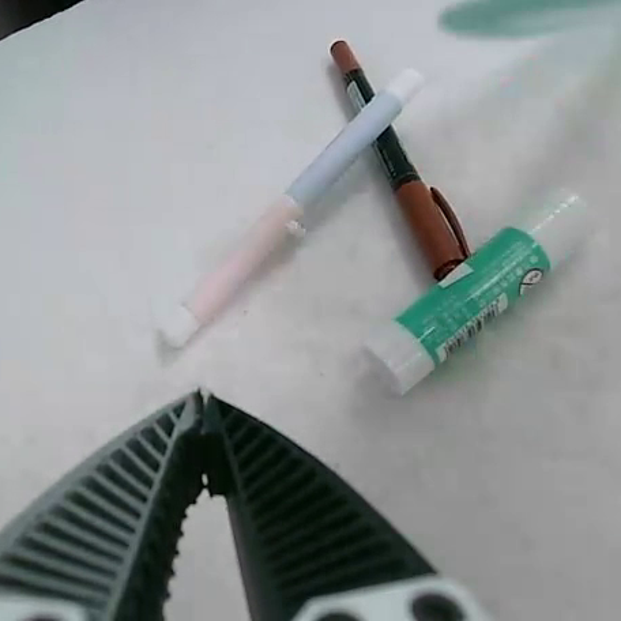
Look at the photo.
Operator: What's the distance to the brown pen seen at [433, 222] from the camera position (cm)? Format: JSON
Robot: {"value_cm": 20}
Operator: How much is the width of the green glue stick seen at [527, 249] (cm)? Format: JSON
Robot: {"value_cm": 2}
